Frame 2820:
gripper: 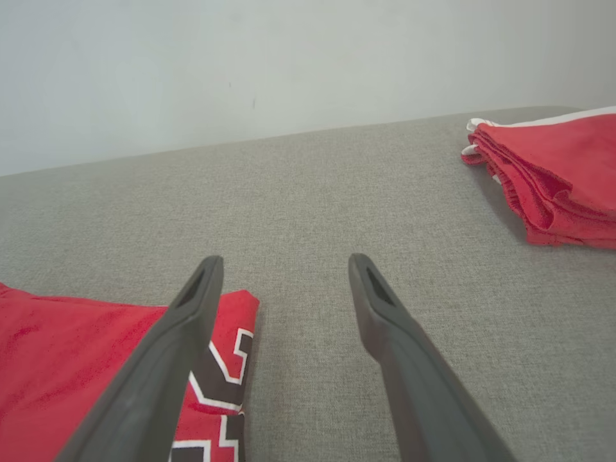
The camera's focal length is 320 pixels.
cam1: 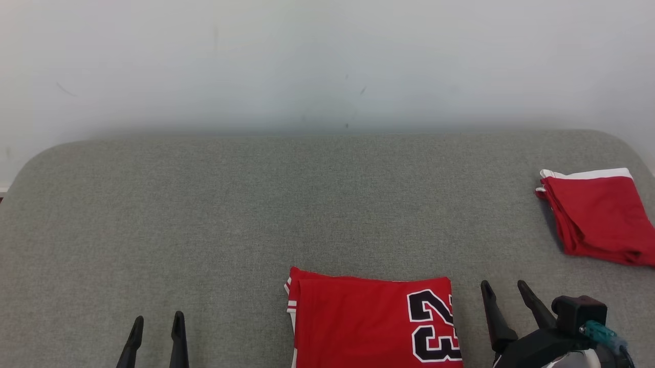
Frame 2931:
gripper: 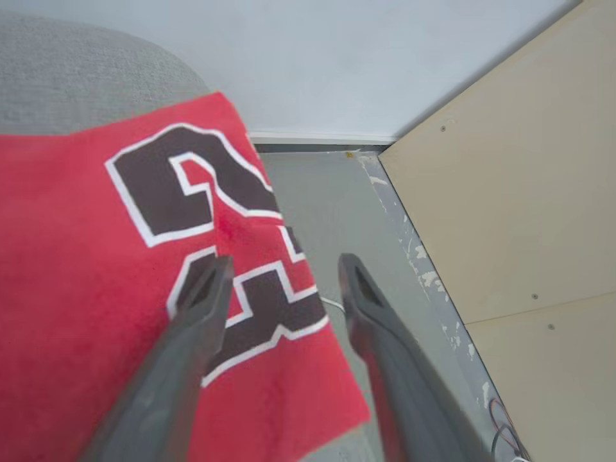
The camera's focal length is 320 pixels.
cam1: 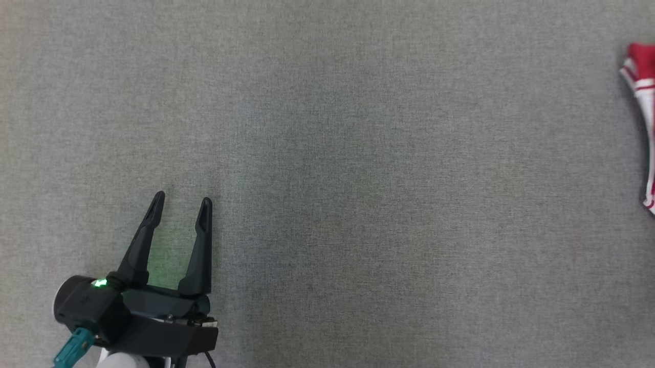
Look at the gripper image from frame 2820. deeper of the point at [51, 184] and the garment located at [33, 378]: the point at [51, 184]
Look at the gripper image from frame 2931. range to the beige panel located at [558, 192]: 22.0 in
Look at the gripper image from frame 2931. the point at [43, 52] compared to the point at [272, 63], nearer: the point at [43, 52]
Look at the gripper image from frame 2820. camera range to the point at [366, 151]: 13.6 in
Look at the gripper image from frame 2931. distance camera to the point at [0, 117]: 5.7 in
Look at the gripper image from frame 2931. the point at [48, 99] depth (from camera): 6.5 in
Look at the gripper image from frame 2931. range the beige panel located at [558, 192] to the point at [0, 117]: 28.1 in
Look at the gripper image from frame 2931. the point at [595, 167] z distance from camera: 20.6 in
